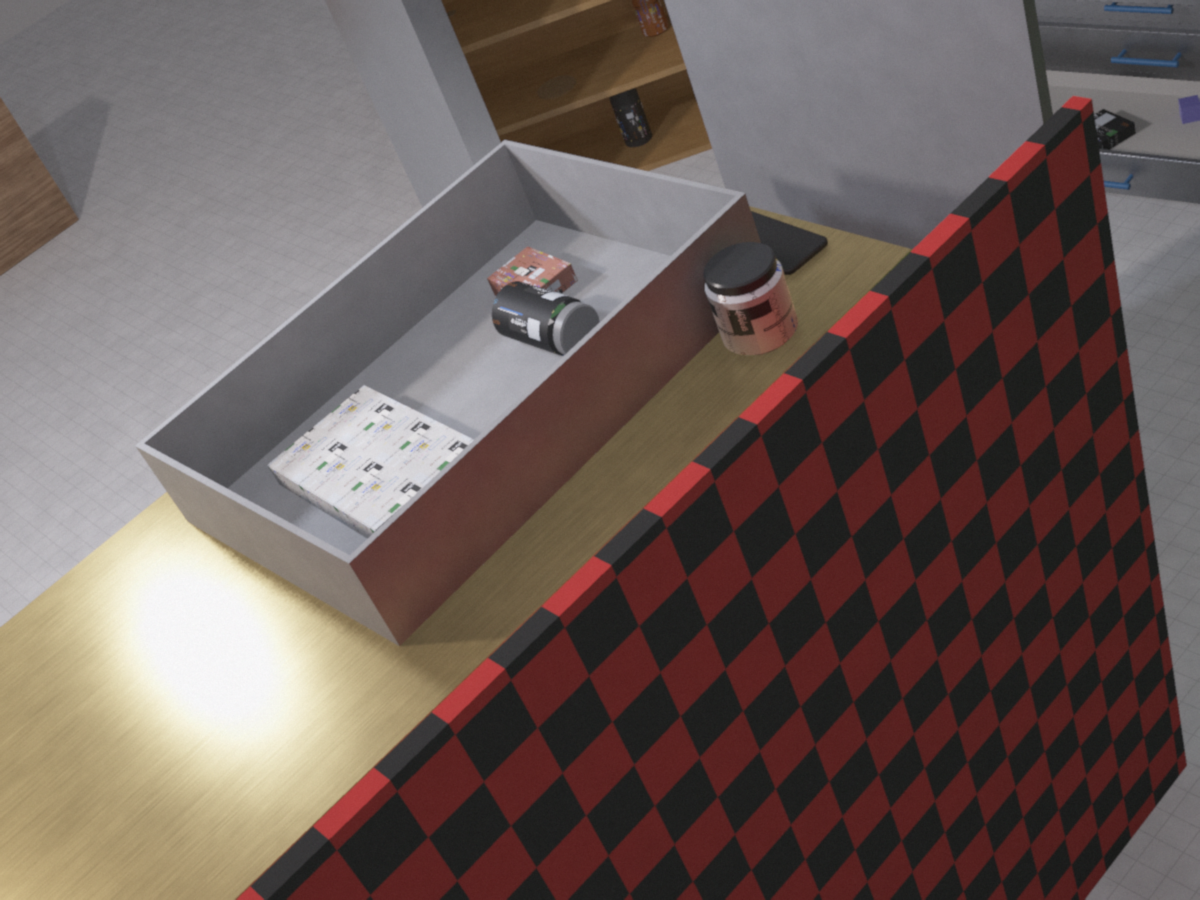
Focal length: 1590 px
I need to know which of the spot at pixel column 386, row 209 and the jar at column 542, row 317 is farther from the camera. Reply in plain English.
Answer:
Between the jar at column 542, row 317 and the spot at pixel column 386, row 209, the one that lies farther from the camera is the spot at pixel column 386, row 209.
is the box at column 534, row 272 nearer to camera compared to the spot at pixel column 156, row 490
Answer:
yes
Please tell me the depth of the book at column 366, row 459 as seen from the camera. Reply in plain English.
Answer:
Measured from the camera, the book at column 366, row 459 is 1.73 meters away.
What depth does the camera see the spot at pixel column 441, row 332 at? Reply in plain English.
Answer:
Along the camera's viewing axis, the spot at pixel column 441, row 332 is 1.93 meters out.
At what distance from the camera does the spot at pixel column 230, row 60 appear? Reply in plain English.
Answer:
The spot at pixel column 230, row 60 is at a depth of 4.92 meters.
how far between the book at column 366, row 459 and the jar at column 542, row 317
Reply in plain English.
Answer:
The jar at column 542, row 317 lies at a distance from the book at column 366, row 459 of about 0.25 meters.
